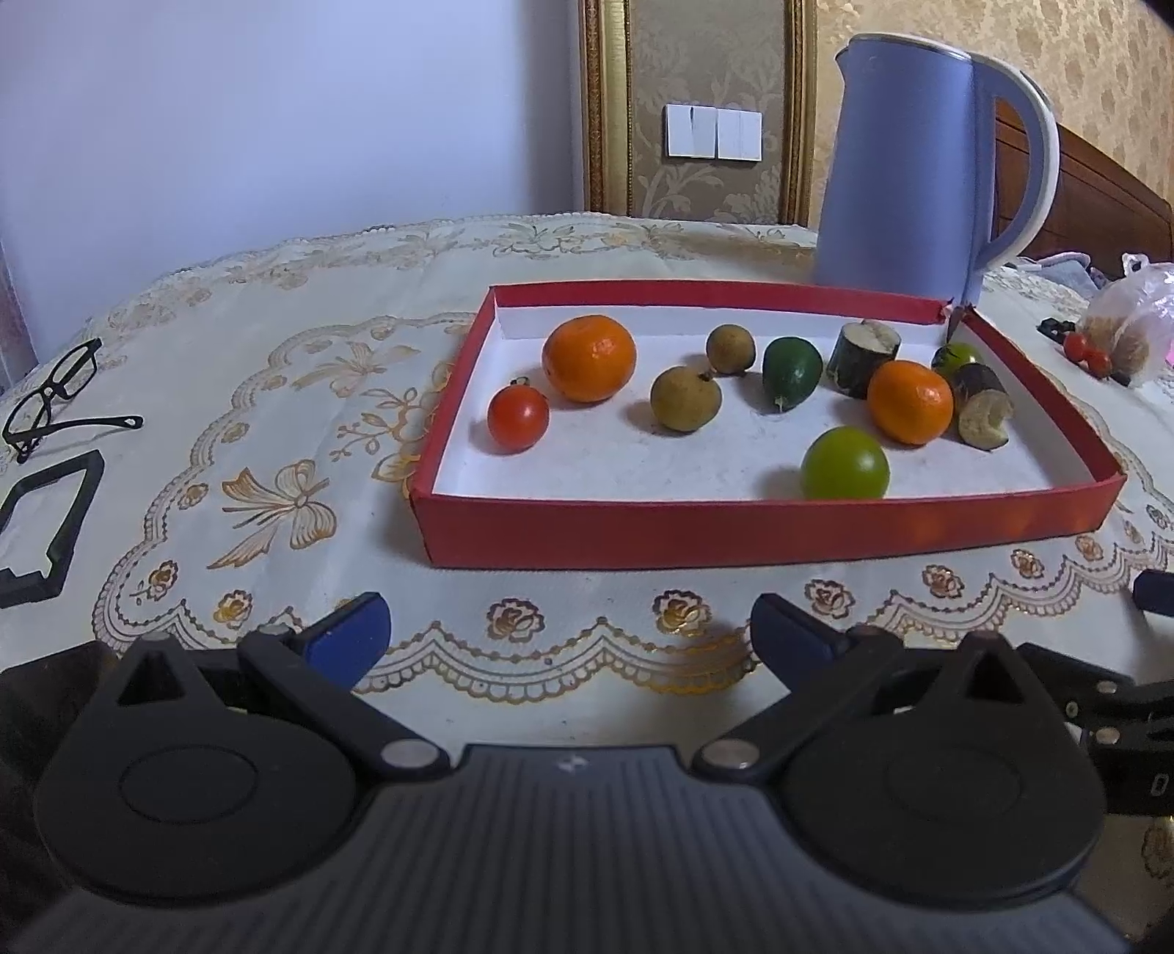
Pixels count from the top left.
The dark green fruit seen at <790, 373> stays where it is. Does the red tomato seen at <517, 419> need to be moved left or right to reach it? right
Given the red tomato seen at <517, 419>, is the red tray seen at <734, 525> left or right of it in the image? right
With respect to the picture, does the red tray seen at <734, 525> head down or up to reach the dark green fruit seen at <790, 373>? up
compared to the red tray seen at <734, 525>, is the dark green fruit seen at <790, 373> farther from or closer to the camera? farther
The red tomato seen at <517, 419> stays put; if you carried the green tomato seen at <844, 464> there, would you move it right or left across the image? left
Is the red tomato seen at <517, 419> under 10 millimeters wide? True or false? False.
